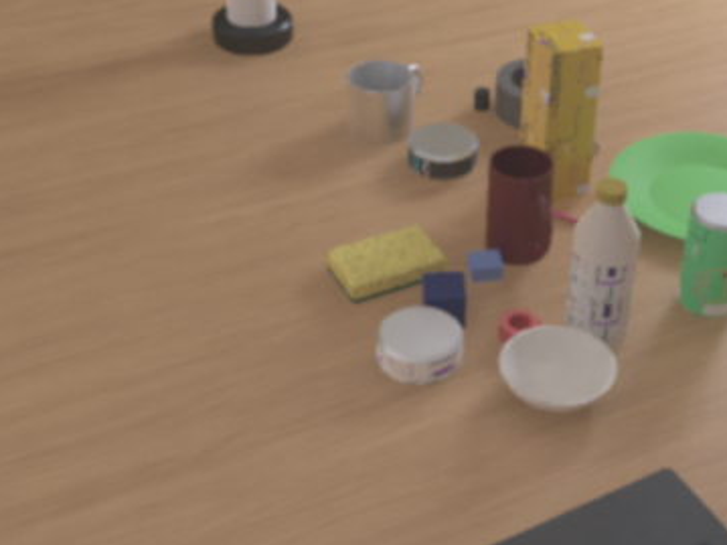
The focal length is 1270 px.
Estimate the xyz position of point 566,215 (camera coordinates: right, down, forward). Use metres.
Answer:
(0.234, -0.065, 1.460)

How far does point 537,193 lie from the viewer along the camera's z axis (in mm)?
1338

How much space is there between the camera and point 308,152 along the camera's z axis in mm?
1586

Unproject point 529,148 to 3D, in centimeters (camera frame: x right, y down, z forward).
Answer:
(18.1, -13.5, 138.3)

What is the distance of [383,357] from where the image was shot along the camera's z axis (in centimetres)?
125.4

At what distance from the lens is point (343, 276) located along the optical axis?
1359 millimetres

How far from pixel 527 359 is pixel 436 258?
17.2 centimetres

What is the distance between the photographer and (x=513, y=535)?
1.089 meters

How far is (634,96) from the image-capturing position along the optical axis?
1687 mm

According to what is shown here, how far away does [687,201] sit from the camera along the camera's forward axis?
148.3 cm

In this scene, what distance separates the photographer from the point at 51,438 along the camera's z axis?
1216 mm

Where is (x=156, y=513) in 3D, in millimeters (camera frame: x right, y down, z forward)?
(-175, 206, 1140)

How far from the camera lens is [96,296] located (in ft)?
4.512
